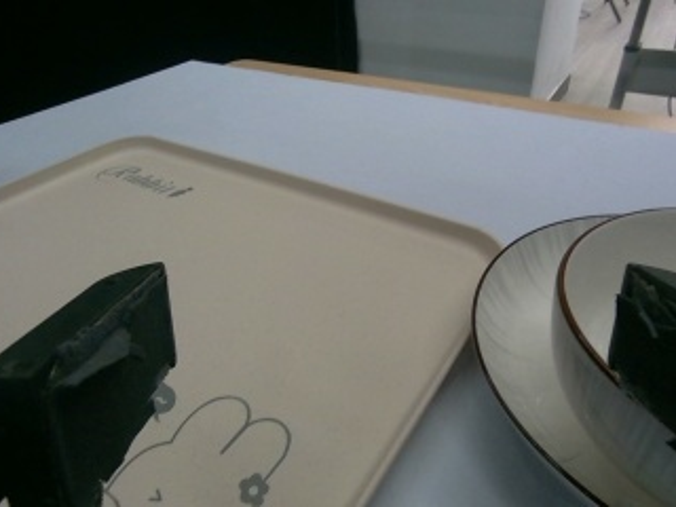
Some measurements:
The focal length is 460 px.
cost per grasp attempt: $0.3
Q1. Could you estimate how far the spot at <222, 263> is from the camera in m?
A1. ~0.283 metres

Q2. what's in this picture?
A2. a cream tray with a rabbit drawing sits on a pale table next to a white bowl on a plate, with dark gripper fingers in the foreground.

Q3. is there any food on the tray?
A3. no, there's no food on the tray.

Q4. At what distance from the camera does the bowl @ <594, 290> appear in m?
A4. ~0.166 metres

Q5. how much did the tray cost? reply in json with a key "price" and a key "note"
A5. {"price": null, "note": "can't tell the price from the photo"}

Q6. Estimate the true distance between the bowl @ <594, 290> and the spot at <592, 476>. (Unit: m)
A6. ~0.063 metres

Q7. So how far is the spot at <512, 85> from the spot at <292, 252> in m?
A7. ~1.547 metres

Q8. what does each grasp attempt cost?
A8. each grasp attempt costs $0.3.

